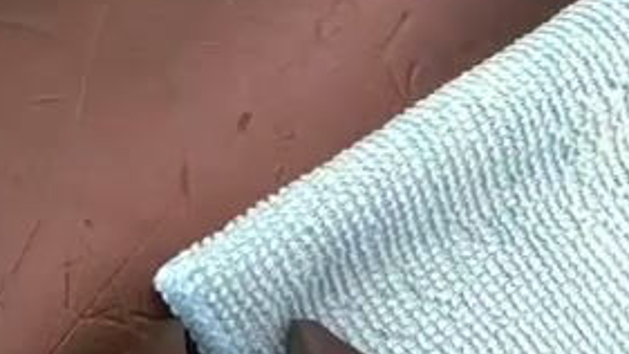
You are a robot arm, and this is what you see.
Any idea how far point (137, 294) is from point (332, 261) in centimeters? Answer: 2.9 cm.
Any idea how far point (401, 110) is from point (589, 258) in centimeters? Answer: 3.7 cm.
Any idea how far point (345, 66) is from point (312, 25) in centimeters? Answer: 0.8 cm.
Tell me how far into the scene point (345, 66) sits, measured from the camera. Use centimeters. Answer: 11.2 cm.
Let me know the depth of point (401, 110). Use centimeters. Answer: 11.4 cm.
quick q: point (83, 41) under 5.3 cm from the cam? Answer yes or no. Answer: No.
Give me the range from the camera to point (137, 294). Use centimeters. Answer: 10.2 cm.
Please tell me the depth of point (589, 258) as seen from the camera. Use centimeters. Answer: 11.9 cm.
